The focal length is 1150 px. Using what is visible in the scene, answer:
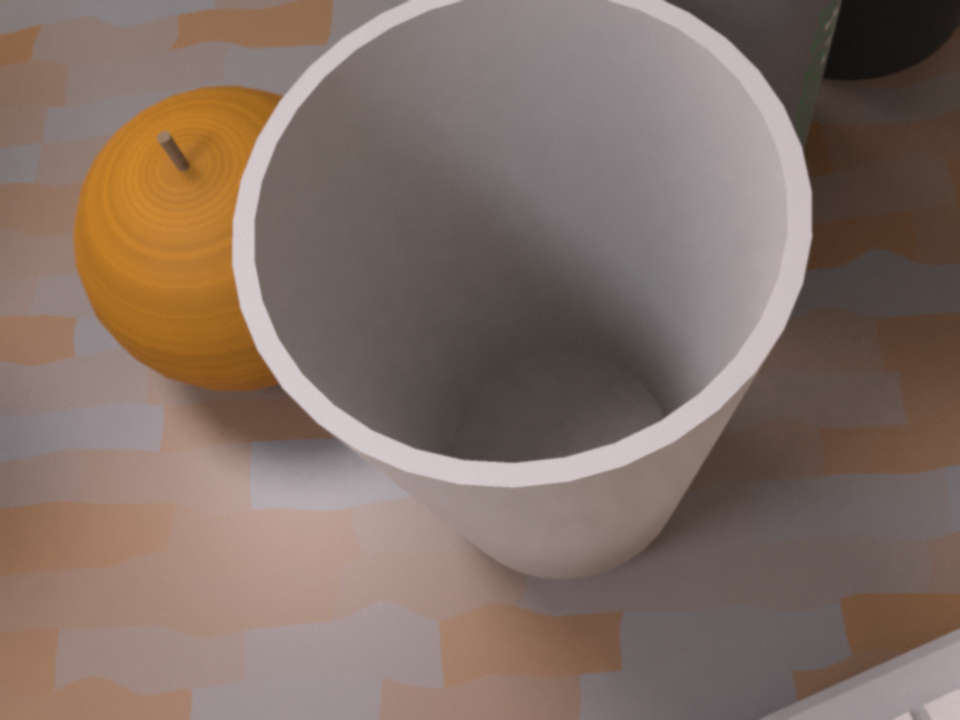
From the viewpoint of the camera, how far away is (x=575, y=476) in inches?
5.35

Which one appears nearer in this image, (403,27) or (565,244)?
(403,27)

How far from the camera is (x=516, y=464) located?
0.137m

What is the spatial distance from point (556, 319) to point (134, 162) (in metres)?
0.091

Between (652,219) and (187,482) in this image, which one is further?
(187,482)

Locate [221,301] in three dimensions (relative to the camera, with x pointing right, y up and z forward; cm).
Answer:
(-5.0, 1.1, 22.0)

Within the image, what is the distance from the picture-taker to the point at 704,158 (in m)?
0.174

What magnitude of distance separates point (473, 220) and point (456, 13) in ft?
0.162

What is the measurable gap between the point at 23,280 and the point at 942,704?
22.9 centimetres

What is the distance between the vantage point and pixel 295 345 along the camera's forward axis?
0.513ft

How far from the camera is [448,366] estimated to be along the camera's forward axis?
0.239 metres

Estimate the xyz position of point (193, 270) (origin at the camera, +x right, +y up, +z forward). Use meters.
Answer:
(-0.054, 0.017, 0.218)

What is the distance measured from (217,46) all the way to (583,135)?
154 mm

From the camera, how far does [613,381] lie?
0.253 meters

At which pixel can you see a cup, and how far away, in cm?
[526, 260], 22.5 cm

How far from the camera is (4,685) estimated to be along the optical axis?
248 millimetres

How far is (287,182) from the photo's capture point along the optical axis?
0.538 ft

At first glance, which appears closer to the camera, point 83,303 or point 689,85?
point 689,85
